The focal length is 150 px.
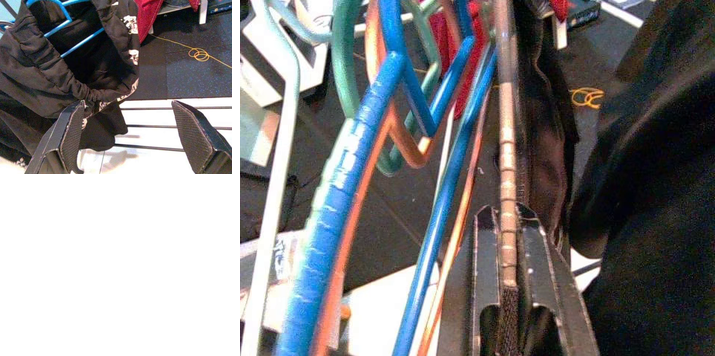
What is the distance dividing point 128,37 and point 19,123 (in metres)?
0.279

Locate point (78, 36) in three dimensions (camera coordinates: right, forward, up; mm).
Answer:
(-72, 288, 95)

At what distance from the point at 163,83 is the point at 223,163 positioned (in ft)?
3.175

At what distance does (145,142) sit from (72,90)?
66.2 centimetres

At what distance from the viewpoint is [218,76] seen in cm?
88.3

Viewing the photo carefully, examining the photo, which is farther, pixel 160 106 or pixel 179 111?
pixel 160 106

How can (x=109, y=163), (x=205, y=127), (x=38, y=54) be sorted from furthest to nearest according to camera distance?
1. (x=109, y=163)
2. (x=38, y=54)
3. (x=205, y=127)

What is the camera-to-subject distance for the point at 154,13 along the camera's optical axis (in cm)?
108.7

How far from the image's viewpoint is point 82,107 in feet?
0.347

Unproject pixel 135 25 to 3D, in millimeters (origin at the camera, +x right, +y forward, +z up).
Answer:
(39, 296, 120)

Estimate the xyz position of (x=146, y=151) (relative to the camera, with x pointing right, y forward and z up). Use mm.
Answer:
(162, 758, -351)

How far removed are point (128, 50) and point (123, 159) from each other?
0.675m

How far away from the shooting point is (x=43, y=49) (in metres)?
0.219

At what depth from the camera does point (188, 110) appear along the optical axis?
9.2 centimetres

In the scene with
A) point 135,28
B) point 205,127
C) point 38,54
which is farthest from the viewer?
point 135,28

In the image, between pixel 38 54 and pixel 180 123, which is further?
pixel 38 54

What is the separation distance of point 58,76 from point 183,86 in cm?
87.2

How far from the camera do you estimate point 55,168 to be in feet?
0.231

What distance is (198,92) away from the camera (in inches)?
34.25

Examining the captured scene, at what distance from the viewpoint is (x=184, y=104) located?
0.102m

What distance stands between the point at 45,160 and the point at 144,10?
119.8 cm

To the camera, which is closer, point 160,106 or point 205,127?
point 205,127

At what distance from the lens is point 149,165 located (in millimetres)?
715
